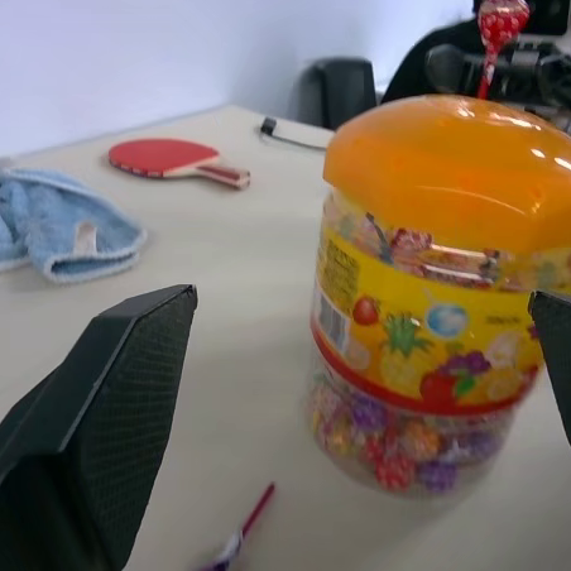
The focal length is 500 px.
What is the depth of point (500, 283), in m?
0.198
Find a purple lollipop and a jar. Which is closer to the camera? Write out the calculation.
Purple lollipop: at (436, 475), depth ~ 26.4 cm
Jar: at (464, 205), depth ~ 18.6 cm
Depths: 18.6 < 26.4
Answer: jar
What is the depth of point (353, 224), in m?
0.217
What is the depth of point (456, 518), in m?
0.291
